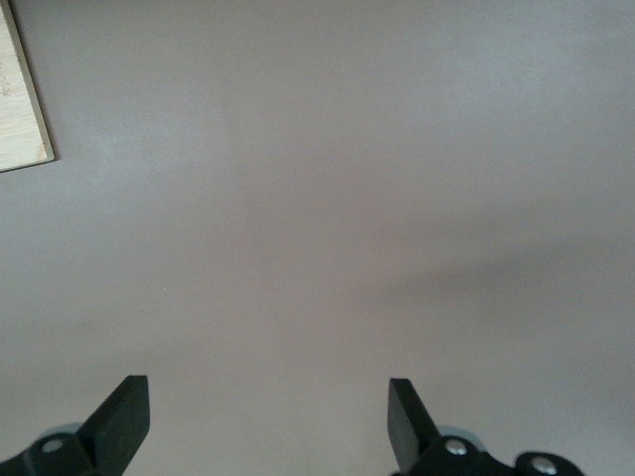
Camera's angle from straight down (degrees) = 10
